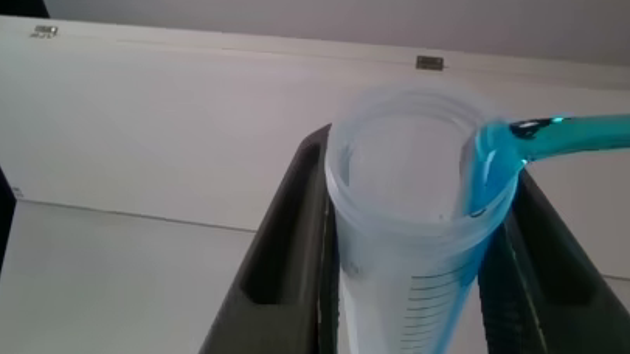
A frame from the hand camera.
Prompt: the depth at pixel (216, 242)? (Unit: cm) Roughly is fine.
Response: About 112 cm.

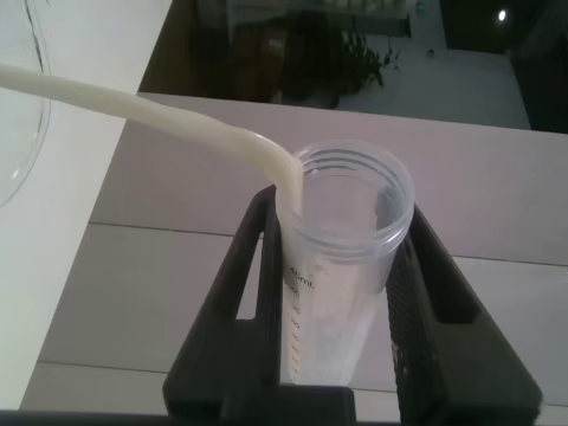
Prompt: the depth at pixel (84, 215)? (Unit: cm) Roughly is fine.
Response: About 32 cm.

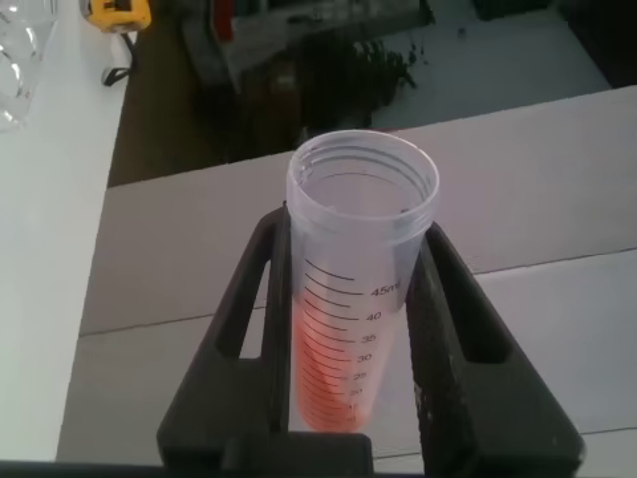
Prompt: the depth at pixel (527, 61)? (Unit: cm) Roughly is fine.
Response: About 406 cm.

